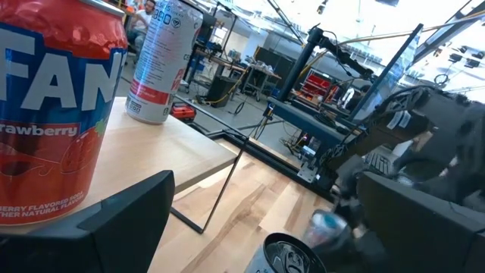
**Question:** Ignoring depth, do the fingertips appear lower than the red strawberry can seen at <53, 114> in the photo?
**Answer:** Yes.

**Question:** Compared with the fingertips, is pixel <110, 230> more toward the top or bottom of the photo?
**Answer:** Bottom.

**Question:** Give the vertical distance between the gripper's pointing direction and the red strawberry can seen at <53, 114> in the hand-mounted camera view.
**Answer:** Up: 1.1 inches.

